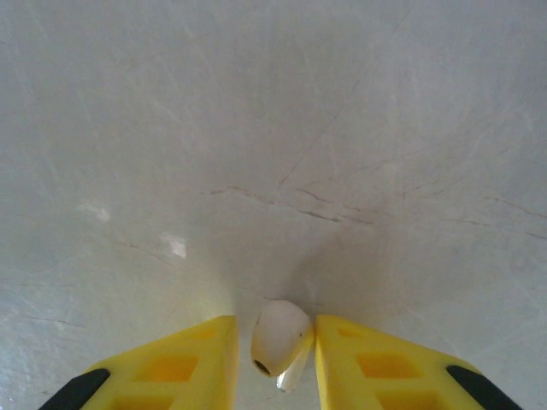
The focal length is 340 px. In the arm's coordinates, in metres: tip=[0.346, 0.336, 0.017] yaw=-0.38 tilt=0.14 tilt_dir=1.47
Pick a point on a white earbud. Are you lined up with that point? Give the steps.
White earbud: at (282, 343)
Where the gripper would land: (274, 332)
Offset right in the picture ≈ 0.002 m
Offset up in the picture ≈ 0.003 m
Picture right, in the arm's axes = (cos(yaw), sin(yaw)) = (cos(-0.38), sin(-0.38)) = (0.929, -0.371)
Picture up, in the arm's axes = (-sin(yaw), cos(yaw)) = (0.371, 0.929)
Move = offset right × picture right + offset up × picture up = 0.002 × (0.929, -0.371) + 0.003 × (0.371, 0.929) = (0.003, 0.002) m
Target = tip + move = (0.346, 0.336) + (0.003, 0.002) = (0.349, 0.338) m
Distance to move = √(0.003² + 0.002²) = 0.004 m
Lined up (within 0.02 m)? 0.004 < 0.02, so yes
